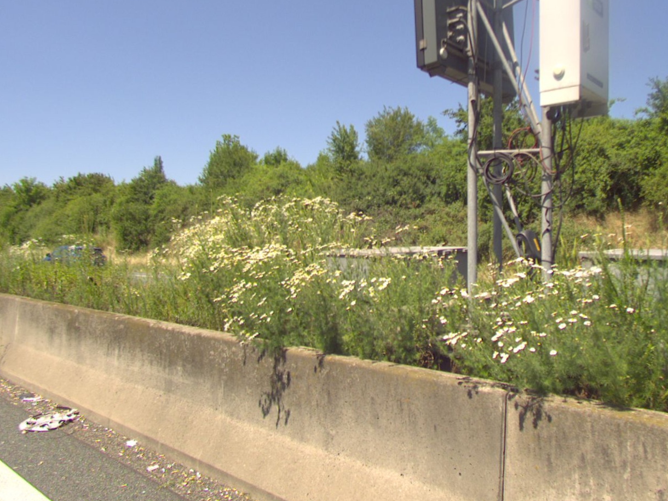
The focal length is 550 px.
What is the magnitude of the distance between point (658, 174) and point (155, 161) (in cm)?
5063

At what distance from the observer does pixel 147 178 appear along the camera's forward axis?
56.9m

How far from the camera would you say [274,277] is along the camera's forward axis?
11.8 ft

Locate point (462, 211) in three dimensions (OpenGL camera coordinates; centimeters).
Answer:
(719, 217, -3025)

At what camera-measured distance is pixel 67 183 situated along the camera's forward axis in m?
73.1

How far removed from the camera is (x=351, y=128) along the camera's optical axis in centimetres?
4088

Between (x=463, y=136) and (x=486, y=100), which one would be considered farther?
(x=463, y=136)

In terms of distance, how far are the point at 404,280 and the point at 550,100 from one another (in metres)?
1.30

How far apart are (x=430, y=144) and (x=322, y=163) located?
1267 cm

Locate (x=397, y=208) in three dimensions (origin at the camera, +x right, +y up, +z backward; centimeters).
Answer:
(378, 243, -3192)

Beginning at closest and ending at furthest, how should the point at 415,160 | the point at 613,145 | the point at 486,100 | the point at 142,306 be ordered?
the point at 486,100, the point at 142,306, the point at 613,145, the point at 415,160

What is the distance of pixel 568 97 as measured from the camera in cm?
297

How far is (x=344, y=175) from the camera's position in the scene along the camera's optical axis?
130 ft

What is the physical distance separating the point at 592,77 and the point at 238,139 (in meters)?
67.0

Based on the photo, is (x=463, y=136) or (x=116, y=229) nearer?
(x=463, y=136)

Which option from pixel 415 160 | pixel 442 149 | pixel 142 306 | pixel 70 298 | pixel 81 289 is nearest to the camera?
pixel 142 306

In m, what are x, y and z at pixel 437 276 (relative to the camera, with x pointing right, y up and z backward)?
(0.55, -0.13, -2.88)

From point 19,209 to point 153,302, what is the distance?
84.7m

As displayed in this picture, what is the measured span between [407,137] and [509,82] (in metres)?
36.9

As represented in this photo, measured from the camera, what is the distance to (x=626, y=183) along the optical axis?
1015 inches

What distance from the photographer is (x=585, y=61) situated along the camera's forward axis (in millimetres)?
2887

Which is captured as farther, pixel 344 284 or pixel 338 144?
pixel 338 144

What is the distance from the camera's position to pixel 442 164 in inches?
1241
